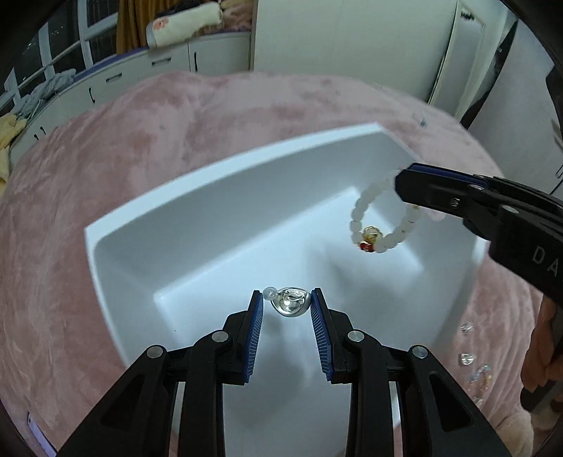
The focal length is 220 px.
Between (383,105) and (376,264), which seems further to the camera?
(383,105)

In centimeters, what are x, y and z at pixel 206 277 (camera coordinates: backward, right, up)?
(-18.9, -7.1, -3.2)

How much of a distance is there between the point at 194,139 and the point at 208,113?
82 mm

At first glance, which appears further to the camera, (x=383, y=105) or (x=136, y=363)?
(x=383, y=105)

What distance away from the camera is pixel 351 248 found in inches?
9.12

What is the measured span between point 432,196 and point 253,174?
110 millimetres

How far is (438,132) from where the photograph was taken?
0.412 m

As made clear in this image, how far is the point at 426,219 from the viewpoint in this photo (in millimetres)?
214

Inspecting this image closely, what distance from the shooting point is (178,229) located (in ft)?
0.427

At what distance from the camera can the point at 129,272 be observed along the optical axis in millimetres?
118

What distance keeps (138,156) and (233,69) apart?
1.248 metres

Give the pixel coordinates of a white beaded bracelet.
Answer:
(362,207)

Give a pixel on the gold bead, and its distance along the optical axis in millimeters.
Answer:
[371, 232], 162 millimeters

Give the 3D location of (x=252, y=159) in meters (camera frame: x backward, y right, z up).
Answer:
(-0.133, -0.020, 0.055)

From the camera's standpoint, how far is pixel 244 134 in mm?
279

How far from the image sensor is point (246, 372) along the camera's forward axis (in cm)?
6.5

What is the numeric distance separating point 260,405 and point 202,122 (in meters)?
0.391

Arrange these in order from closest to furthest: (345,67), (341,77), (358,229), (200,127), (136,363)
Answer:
(136,363) → (358,229) → (200,127) → (341,77) → (345,67)

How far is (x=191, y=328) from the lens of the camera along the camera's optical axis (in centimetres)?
16.5
